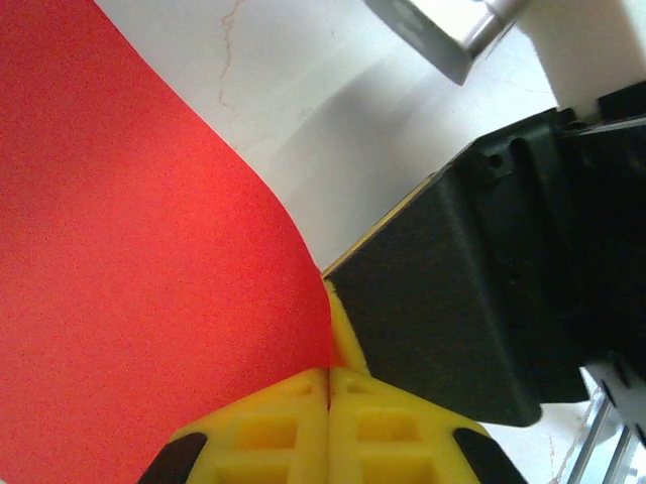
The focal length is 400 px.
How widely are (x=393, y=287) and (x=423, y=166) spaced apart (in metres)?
0.099

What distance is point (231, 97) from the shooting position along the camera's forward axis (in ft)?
0.439

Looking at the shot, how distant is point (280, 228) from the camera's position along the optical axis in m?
0.139

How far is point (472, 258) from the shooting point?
8.2cm

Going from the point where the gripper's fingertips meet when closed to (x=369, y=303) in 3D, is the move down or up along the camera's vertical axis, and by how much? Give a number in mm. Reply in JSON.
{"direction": "up", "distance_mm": 21}

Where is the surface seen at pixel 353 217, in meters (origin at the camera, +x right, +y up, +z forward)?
(0.012, 0.009, 0.155)

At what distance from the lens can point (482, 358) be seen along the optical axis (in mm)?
86

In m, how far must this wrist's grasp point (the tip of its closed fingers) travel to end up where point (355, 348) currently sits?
0.011

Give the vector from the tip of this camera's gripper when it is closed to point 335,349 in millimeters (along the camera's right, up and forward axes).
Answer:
(1, 8, 6)

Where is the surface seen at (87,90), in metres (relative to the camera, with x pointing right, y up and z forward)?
(-0.068, 0.044, 0.113)

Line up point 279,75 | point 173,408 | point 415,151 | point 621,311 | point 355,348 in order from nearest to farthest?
point 621,311 → point 355,348 → point 173,408 → point 279,75 → point 415,151

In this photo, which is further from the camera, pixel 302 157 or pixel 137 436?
pixel 302 157

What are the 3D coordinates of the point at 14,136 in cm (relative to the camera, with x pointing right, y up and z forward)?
(-8.2, 2.8, 10.4)

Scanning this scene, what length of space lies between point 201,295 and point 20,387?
0.051 meters

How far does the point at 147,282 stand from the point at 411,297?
7.8 centimetres

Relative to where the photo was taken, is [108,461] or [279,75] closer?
[108,461]

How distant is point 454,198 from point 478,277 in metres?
0.017

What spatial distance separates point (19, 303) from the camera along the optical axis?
0.103 meters

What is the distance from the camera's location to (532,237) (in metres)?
0.083

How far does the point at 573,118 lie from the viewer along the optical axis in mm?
89

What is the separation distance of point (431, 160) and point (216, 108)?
9.5cm

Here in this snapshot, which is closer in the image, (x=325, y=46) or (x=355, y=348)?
(x=355, y=348)

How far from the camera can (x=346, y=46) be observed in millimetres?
158

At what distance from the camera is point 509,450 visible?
189mm

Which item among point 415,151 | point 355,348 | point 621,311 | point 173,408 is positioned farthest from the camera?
point 415,151

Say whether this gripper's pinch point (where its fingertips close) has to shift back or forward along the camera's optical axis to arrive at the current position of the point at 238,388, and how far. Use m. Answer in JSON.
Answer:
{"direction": "forward", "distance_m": 0.035}

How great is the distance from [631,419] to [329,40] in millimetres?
149
